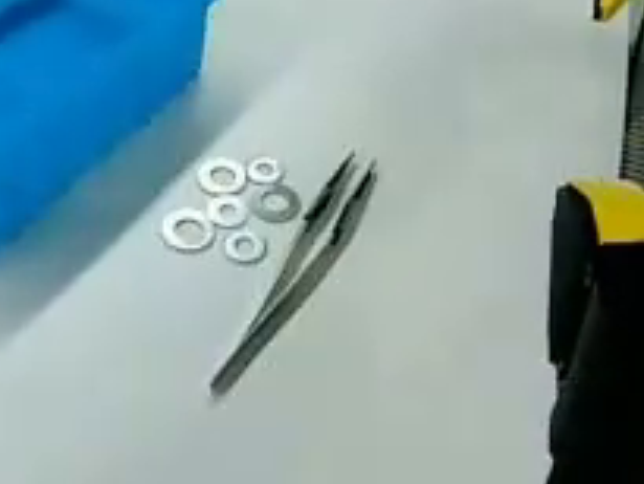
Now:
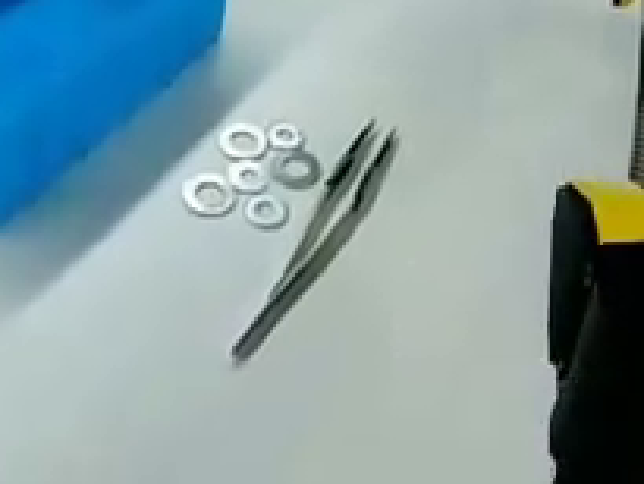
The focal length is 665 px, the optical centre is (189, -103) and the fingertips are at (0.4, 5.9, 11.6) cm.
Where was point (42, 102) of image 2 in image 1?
[20, 140]
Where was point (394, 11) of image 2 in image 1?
[374, 37]
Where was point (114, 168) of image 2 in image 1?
[94, 205]
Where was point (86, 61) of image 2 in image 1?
[65, 98]
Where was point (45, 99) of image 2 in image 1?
[23, 137]
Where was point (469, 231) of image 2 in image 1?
[452, 257]
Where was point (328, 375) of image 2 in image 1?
[309, 406]
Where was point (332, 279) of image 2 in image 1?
[312, 311]
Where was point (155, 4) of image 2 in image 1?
[135, 40]
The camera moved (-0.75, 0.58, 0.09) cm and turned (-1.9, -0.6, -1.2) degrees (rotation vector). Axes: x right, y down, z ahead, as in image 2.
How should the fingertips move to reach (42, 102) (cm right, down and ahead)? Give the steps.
Same point in image 1: (20, 140)
Lens distortion: too large to triangulate
Estimated depth ≈ 20.1 cm
Right of the camera ≈ -4.7 cm
Down from the camera ≈ 6.5 cm
Offset = (right, down, depth) - fingertips = (-4.7, 6.5, 20.1) - (0.4, 5.9, 11.6) = (-5.1, 0.6, 8.5) cm
Between the fingers? no
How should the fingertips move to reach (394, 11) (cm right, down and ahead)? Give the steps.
Same point in image 1: (374, 37)
Lens distortion: too large to triangulate
Estimated depth ≈ 34.0 cm
Right of the camera ≈ 10.9 cm
Down from the camera ≈ 6.1 cm
Offset = (right, down, depth) - fingertips = (10.9, 6.1, 34.0) - (0.4, 5.9, 11.6) = (10.5, 0.2, 22.4) cm
Between the fingers? no
